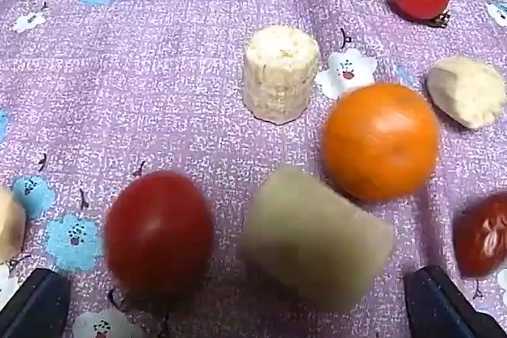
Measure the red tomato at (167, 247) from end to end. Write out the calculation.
Actual size ≈ 3.2 cm
Edge pixels: (118, 194), (200, 283)
Size in pixels = sqrt((200 - 118)^2 + (283 - 194)^2) = 121 px
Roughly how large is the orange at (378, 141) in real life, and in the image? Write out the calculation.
Actual size ≈ 3.5 cm
Edge pixels: (369, 85), (389, 200)
Size in pixels = sqrt((389 - 369)^2 + (200 - 85)^2) = 117 px
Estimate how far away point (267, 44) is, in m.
0.131
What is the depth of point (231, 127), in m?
0.144
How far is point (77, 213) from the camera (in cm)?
12.5
